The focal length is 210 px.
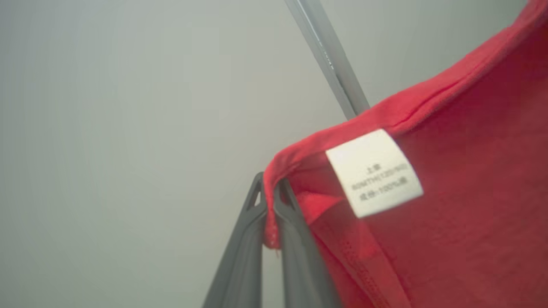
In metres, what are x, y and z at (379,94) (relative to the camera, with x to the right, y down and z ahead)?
(0.282, -0.183, 0.550)

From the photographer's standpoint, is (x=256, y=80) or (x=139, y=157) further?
(x=256, y=80)

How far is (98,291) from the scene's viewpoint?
411 mm

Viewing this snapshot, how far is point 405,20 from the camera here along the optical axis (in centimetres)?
53.4

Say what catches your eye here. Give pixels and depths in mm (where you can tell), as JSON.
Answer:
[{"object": "grey post", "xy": [325, 55], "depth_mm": 497}, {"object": "white label", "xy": [374, 173]}]

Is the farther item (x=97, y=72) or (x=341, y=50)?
(x=341, y=50)

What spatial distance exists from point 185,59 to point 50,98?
247 mm

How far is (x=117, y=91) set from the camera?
0.39 m

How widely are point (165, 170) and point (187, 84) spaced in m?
0.18

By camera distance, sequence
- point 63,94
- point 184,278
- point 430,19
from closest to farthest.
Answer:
1. point 63,94
2. point 184,278
3. point 430,19

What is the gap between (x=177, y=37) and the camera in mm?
403

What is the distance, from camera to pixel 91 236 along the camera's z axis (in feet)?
1.31

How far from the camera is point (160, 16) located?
0.39 metres

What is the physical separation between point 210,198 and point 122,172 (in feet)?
0.58

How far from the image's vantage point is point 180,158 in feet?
1.42

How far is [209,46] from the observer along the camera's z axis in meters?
0.42

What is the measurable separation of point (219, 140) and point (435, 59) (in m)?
0.64

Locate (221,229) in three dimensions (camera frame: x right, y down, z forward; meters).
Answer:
(-0.118, 0.149, 0.473)
